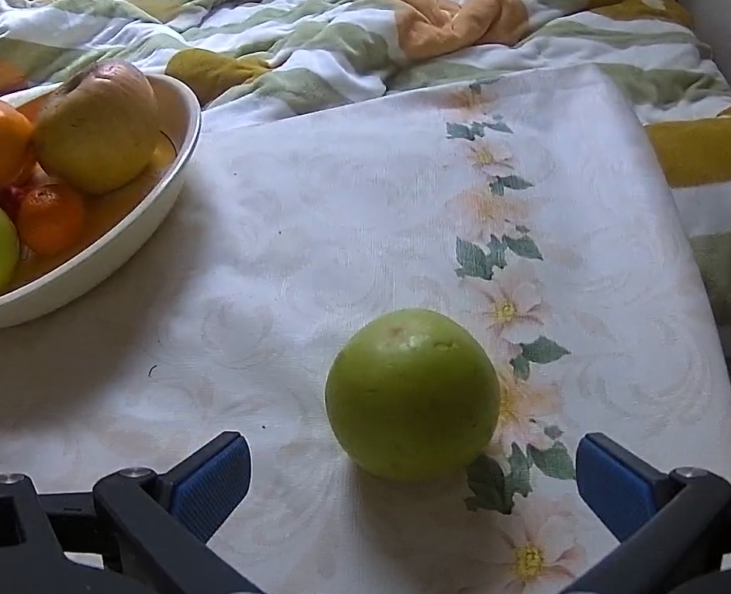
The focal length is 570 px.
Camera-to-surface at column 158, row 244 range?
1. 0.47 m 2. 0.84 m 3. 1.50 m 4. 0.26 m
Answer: 4
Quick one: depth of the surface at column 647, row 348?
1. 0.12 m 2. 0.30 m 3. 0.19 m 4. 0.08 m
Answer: 3
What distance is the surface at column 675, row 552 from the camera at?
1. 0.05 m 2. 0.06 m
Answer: 2
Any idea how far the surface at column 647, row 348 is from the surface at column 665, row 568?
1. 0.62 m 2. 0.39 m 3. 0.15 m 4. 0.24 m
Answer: 3
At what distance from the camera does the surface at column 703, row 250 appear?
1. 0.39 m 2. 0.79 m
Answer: 1
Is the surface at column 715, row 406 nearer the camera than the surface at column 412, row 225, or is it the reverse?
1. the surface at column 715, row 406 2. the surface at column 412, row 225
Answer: 1
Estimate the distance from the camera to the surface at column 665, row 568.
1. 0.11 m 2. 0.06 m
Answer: 2
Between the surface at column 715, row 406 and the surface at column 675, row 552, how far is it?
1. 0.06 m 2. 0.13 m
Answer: 2
